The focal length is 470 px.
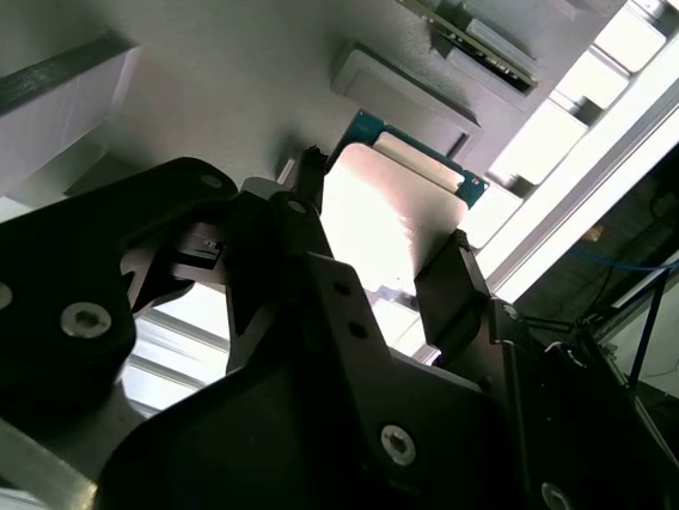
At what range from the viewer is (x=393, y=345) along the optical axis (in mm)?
264

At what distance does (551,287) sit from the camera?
1.21 m

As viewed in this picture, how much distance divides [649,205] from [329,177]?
1176 millimetres

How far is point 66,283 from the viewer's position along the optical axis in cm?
6.9

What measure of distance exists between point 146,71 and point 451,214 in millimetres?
125

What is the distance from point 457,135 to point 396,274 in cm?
6.2

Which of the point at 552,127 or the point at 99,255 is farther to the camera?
the point at 552,127

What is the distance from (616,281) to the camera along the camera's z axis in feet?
3.92

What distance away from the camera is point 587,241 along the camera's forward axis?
3.702 ft

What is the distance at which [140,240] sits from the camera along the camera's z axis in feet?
0.28

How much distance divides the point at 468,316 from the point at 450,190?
39mm

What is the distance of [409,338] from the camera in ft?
0.86

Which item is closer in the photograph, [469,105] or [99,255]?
[99,255]

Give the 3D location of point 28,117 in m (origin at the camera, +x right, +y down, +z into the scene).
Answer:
(-0.081, -0.036, 0.121)

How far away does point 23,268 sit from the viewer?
68 mm

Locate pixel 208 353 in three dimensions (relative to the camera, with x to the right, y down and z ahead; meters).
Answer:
(-0.075, 0.057, 0.272)

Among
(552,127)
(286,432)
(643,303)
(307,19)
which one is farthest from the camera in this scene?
(643,303)

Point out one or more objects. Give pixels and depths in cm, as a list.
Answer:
- cpu (395, 207): 14.3 cm
